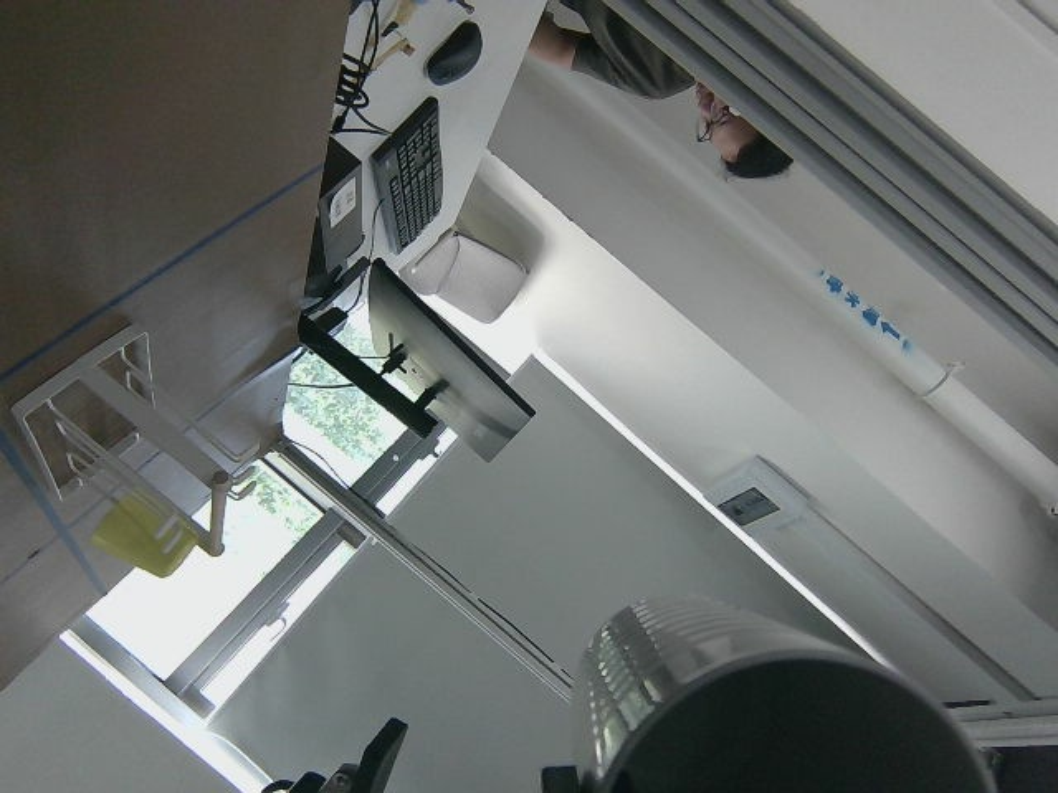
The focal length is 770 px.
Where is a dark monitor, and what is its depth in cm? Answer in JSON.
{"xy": [457, 384], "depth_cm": 120.4}
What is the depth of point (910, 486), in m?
2.411
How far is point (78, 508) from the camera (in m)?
0.924
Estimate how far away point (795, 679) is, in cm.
21.6
